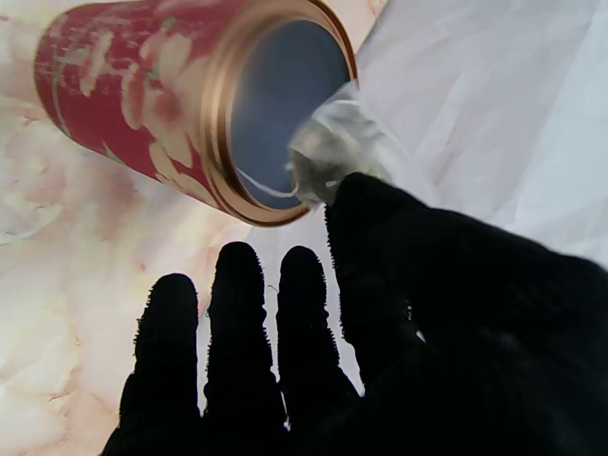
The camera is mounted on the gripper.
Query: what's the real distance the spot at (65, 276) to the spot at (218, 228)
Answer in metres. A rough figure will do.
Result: 0.15 m
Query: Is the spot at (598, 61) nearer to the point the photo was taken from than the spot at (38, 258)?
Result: no
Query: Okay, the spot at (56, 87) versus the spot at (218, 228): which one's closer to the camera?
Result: the spot at (56, 87)
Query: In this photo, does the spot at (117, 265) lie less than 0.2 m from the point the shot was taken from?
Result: no
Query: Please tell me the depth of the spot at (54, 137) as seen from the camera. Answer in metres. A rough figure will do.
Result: 0.23 m
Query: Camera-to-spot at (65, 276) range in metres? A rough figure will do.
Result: 0.27 m
